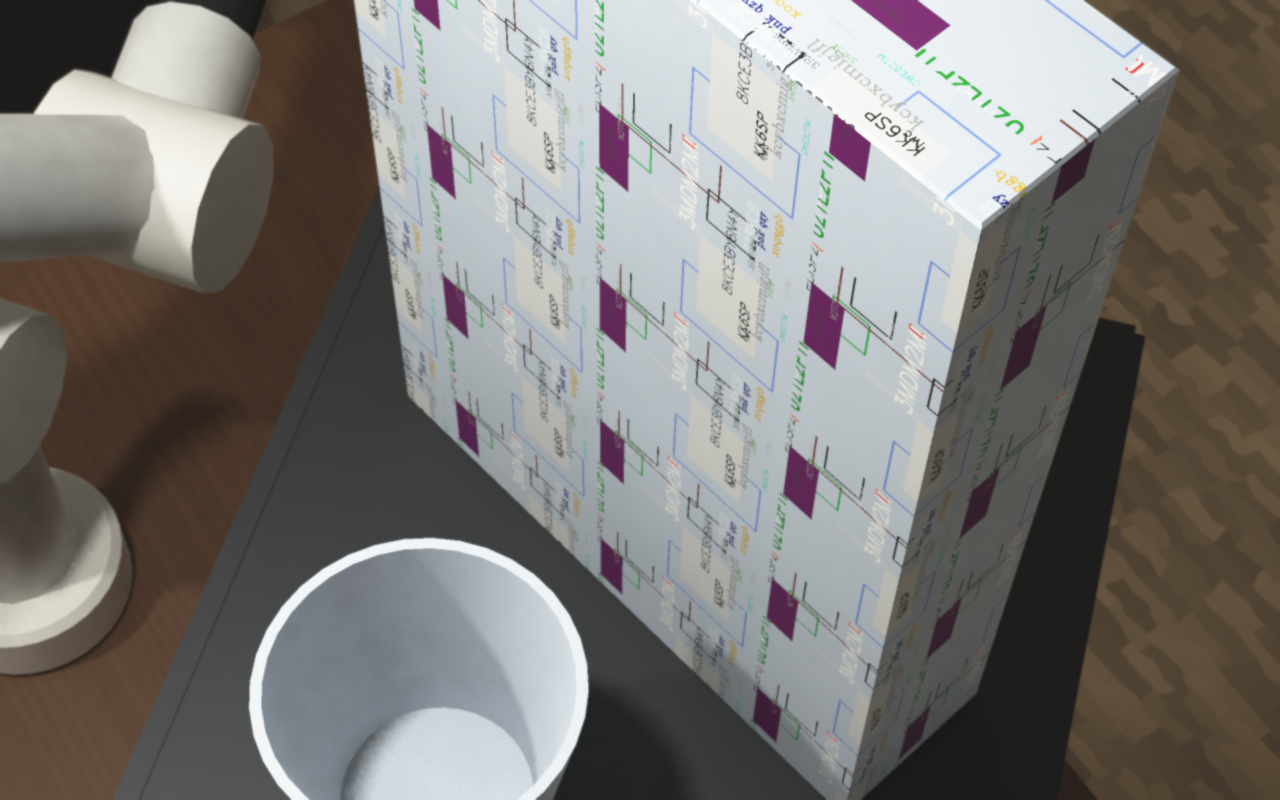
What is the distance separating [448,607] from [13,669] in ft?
1.417

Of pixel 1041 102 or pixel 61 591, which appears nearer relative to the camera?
pixel 1041 102

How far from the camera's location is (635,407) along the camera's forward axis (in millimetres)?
598

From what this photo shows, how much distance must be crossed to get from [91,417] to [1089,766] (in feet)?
3.373

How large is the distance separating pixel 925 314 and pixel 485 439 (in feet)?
0.901

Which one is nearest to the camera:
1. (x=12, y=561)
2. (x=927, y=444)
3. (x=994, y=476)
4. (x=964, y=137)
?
(x=964, y=137)

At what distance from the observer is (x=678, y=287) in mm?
534

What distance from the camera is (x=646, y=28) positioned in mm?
471

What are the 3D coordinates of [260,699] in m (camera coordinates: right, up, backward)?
(-0.100, -0.079, -0.594)

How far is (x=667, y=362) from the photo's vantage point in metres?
0.564

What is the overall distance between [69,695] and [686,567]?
18.18 inches

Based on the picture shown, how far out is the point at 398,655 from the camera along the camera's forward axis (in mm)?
653

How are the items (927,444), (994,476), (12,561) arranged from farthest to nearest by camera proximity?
(12,561)
(994,476)
(927,444)

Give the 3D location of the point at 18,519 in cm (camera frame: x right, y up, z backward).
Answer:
(-26.1, -5.0, -94.1)

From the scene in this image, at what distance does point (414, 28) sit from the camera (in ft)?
1.840

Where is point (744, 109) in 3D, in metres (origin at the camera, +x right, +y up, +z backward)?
(0.021, 0.060, -0.460)

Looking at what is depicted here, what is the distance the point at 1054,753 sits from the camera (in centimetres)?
67.4

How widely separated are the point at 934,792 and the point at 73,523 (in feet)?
1.609

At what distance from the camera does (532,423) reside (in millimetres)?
665

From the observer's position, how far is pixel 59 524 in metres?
0.976

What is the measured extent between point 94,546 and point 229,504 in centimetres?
7.5

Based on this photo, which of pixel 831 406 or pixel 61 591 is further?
pixel 61 591
